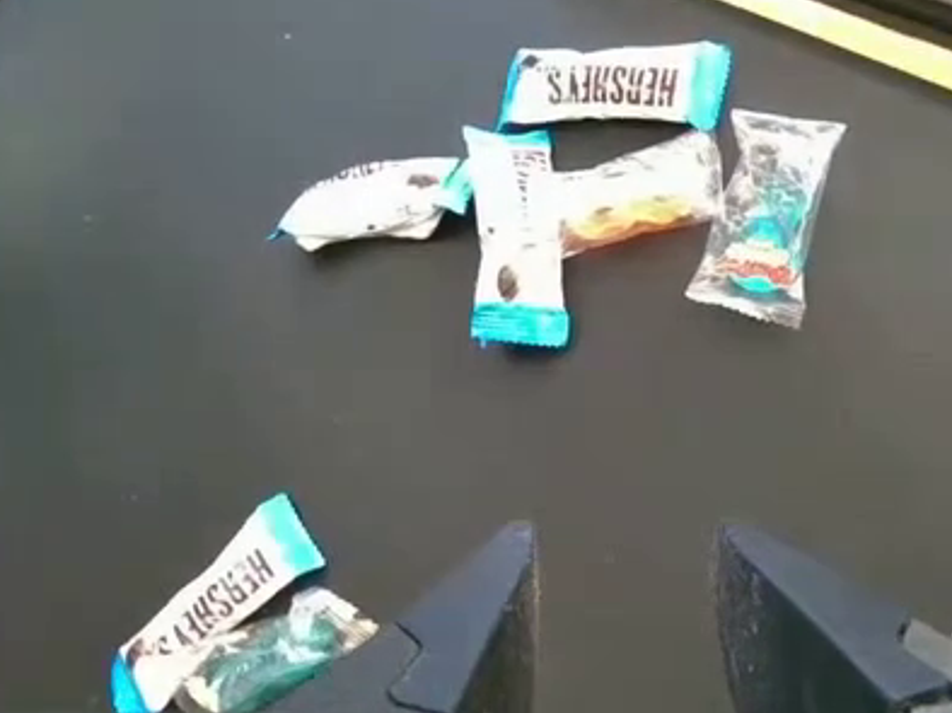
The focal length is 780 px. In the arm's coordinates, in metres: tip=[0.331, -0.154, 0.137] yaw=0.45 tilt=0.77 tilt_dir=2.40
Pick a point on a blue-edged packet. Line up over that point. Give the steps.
Blue-edged packet: at (660, 83)
Going straight down, the gripper lands at: (755, 630)
Error right in the image ≈ -0.015 m
Error up in the image ≈ 0.193 m
Image right, in the arm's axes = (cos(yaw), sin(yaw)) = (cos(0.45), sin(0.45)) = (0.900, 0.435)
Image up, in the arm's axes = (-sin(yaw), cos(yaw)) = (-0.435, 0.900)
Move = error right * image right + error up * image up = -0.015 * (0.900, 0.435) + 0.193 * (-0.435, 0.900) = (-0.097, 0.167) m
New position = tip + move = (0.331, -0.154) + (-0.097, 0.167) = (0.234, 0.013) m
Length of the move = sqrt((-0.097)^2 + 0.167^2) = 0.193 m
Lined up to begin with (within 0.02 m)? 0.193 >= 0.02, so no
